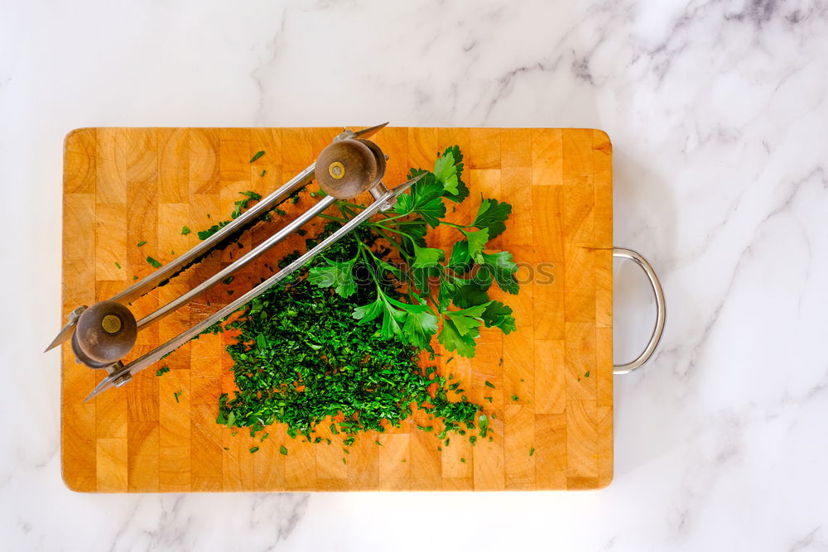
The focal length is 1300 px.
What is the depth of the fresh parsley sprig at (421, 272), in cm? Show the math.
Opposite edges: (363, 324), (505, 202)
Actual span ≈ 12.1 cm
Span in the image = sqrt((505 - 363)^2 + (324 - 202)^2) = 187 px
Depth = focal length * actual span / span in the image = 1300 * 12.1 / 187 = 84.1 cm
